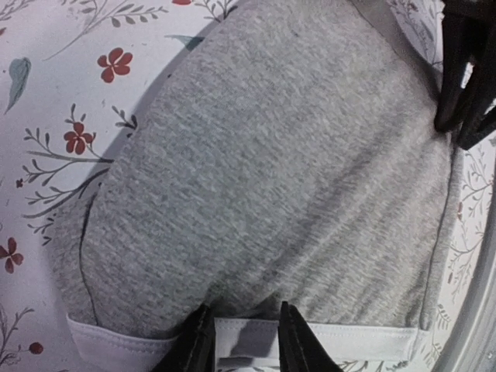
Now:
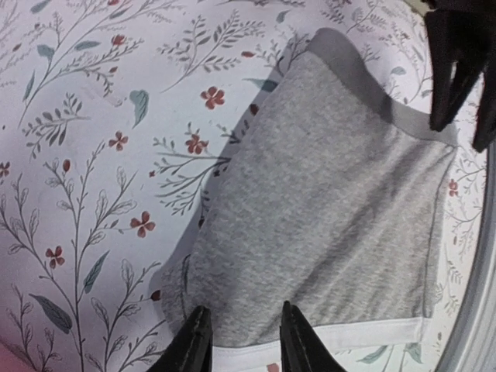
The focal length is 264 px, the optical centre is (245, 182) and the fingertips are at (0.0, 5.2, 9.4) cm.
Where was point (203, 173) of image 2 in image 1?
[83, 185]
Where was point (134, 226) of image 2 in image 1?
[1, 257]
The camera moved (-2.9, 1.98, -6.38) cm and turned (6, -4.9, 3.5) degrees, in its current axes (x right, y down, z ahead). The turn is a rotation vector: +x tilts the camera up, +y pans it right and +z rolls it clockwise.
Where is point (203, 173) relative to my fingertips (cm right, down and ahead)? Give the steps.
Match in image 1: (83, 185)
Lens distortion: too large to triangulate
Depth by eye ≈ 15.7 cm
Right of the camera = (x - centre x) * depth / focal length = (203 - 245) * 15.7 / 264 = -2.5 cm
Down from the camera = (y - centre y) * depth / focal length = (173 - 182) * 15.7 / 264 = -0.5 cm
From the fingertips = (right, down, depth) - fingertips = (-2.5, -0.5, 15.7) - (0.0, 5.2, 9.4) = (-2.5, -5.7, 6.3) cm
Between the fingers? no
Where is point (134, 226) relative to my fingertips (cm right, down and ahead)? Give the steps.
Match in image 1: (1, 257)
Lens distortion: too large to triangulate
Depth by eye ≈ 14.2 cm
Right of the camera ≈ -6.4 cm
Down from the camera ≈ 2.5 cm
From the fingertips = (right, down, depth) - fingertips = (-6.4, 2.5, 14.2) - (0.0, 5.2, 9.4) = (-6.4, -2.7, 4.8) cm
Between the fingers? no
